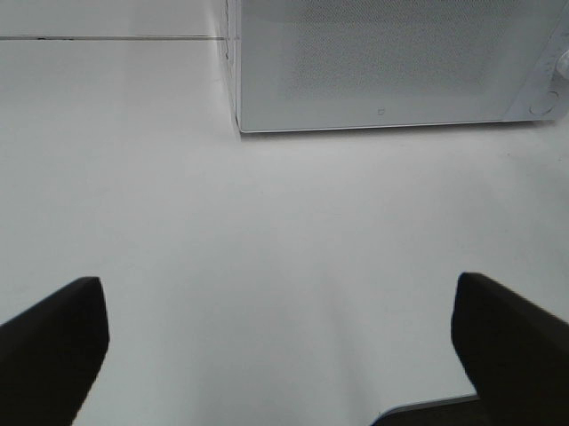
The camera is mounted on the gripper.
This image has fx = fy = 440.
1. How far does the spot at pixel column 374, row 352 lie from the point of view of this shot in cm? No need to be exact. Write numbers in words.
Thirty-six centimetres
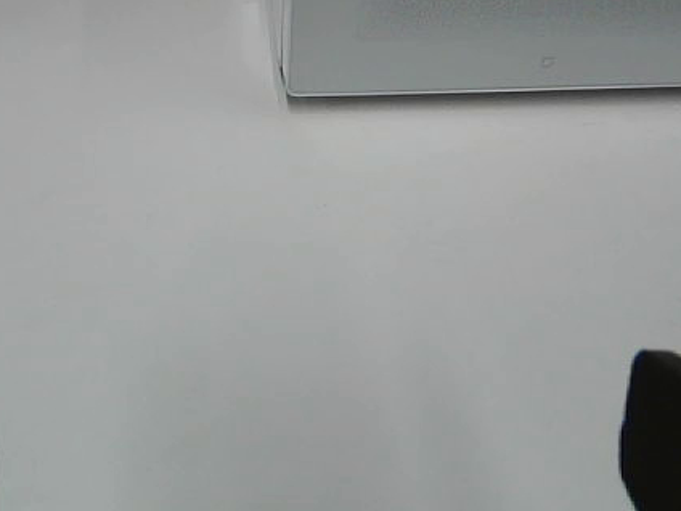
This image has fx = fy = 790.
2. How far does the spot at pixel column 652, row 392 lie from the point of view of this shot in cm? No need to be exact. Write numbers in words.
Twelve centimetres
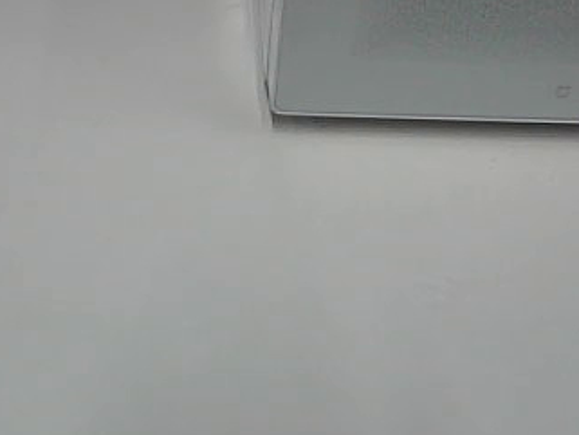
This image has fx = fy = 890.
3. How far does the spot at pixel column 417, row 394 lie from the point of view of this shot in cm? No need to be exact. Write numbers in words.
Forty centimetres
